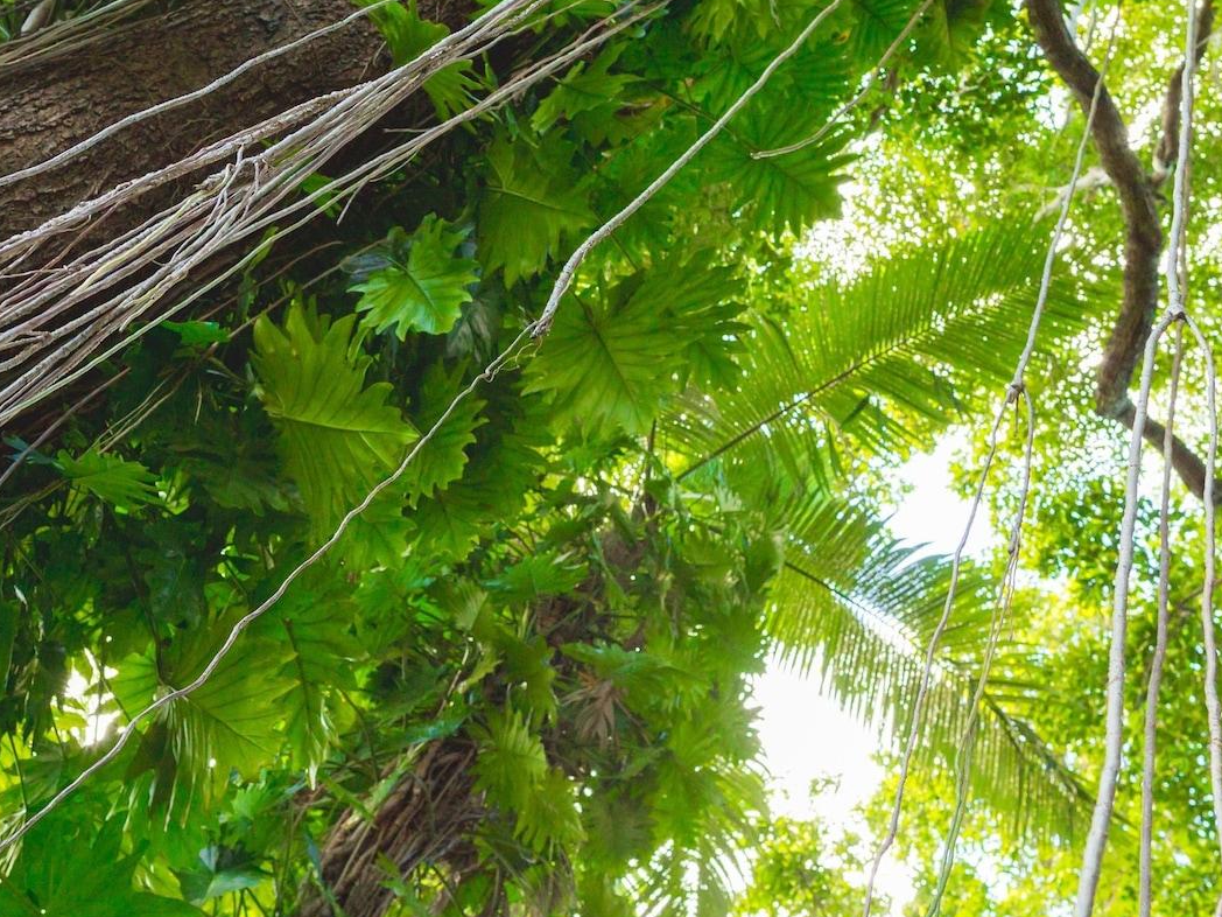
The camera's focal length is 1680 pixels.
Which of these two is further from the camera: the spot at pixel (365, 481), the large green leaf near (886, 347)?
The large green leaf near (886, 347) is the farther one.
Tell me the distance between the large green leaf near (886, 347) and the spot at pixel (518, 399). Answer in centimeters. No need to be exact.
~126 cm
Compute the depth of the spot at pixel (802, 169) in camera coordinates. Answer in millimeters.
Around 3428 mm.
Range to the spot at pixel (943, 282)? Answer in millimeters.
Estimated at 3971 mm.
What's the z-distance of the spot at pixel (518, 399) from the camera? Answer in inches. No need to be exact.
The depth is 125 in.
